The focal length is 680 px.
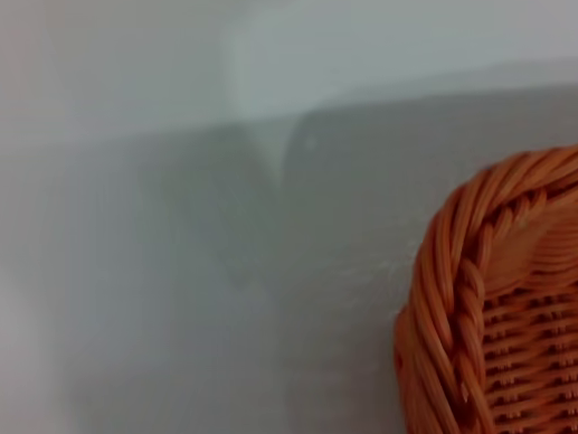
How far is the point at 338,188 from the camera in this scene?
0.946 feet

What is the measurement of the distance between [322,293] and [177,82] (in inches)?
4.23

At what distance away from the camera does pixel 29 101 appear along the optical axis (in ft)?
0.93

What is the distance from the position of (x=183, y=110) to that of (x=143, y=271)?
0.07m

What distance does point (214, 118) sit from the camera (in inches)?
11.29

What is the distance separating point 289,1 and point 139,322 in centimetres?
14.9

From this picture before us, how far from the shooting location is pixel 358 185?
28.9cm

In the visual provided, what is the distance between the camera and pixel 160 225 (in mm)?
280

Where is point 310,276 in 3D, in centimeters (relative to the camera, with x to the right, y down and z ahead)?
(0.9, 2.5, 28.2)

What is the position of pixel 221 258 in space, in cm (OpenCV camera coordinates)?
(-2.8, 1.7, 28.1)

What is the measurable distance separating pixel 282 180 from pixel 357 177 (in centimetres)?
3.2

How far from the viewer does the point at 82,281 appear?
0.28 metres

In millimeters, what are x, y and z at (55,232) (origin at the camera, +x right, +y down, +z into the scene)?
(-95, 6, 276)

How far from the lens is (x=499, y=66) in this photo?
11.92 inches

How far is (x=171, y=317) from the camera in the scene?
27.6 cm

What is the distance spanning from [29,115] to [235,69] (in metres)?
0.09

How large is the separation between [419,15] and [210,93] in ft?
0.32

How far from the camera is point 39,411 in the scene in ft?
0.88
